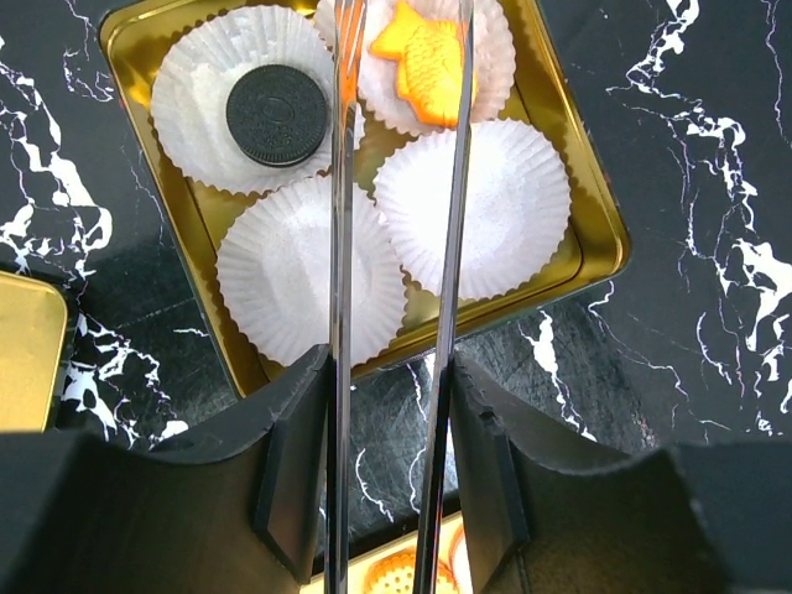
When the yellow tray seen at (x=139, y=34) is moved to the black round cookie seen at (x=276, y=105), does it go right or left in the photo?

right

Compared with the yellow tray seen at (x=139, y=34), which side is the orange fish-shaped cookie seen at (x=425, y=46) on in the image, left or right?

right

With a forward move of 120 millimeters, do the fingertips end up beyond where they'd be level with the orange fish-shaped cookie seen at (x=425, y=46)? Write 1 for yes and 0 for no.

0

